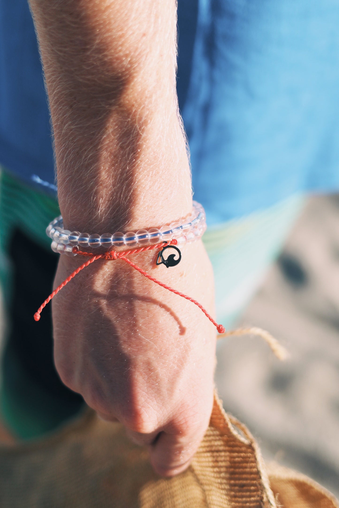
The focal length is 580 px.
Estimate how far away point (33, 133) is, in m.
0.326
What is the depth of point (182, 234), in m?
0.259
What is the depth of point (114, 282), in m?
0.257
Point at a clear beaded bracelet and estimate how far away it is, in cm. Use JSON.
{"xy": [131, 237], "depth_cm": 24.9}
